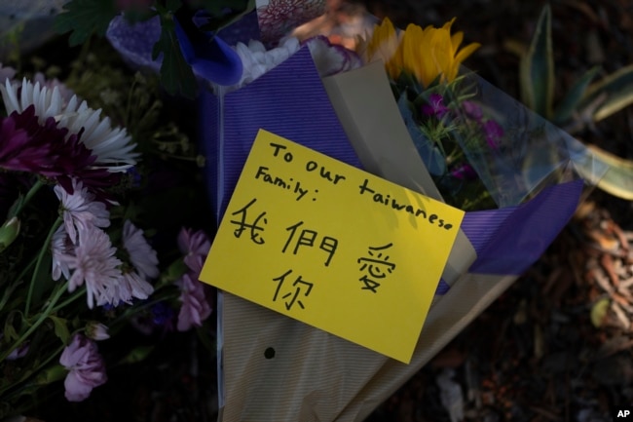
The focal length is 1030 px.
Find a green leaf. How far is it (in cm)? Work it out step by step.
Location: (539, 68)
Edge pixels: (537, 112), (546, 5)
Size in pixels = sqrt((546 - 537)^2 + (112 - 5)^2) = 107 px
Physical size: about 10.1 cm
Depth = focal length * physical size / size in pixels = 1030 * 10.1 / 107 = 97.2 cm
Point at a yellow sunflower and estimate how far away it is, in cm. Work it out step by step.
Location: (419, 51)
Edge pixels: (362, 46), (469, 55)
Size in pixels = sqrt((469 - 362)^2 + (55 - 46)^2) = 107 px
Physical size: about 8.1 cm
Depth = focal length * physical size / size in pixels = 1030 * 8.1 / 107 = 78.0 cm
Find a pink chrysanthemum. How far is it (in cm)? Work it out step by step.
Location: (95, 268)
Edge pixels: (86, 228), (105, 303)
Size in pixels = sqrt((105 - 86)^2 + (303 - 228)^2) = 77 px
Physical size: about 5.2 cm
Depth = focal length * physical size / size in pixels = 1030 * 5.2 / 77 = 69.6 cm
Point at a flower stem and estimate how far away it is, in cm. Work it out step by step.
Location: (39, 264)
Edge pixels: (24, 314), (57, 217)
Size in pixels = sqrt((57 - 24)^2 + (314 - 217)^2) = 102 px
Physical size: about 7.0 cm
Depth = focal length * physical size / size in pixels = 1030 * 7.0 / 102 = 70.7 cm
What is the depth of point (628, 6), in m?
1.105
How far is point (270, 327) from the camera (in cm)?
75.3
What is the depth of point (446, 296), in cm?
77.3
